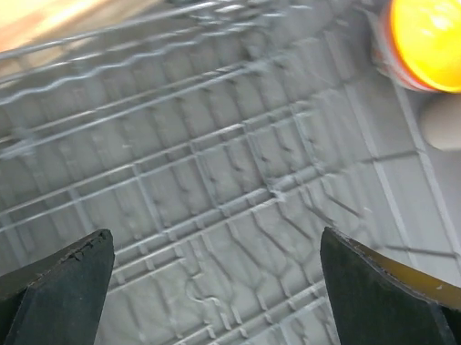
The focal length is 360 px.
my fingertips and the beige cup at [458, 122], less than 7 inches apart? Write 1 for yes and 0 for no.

0

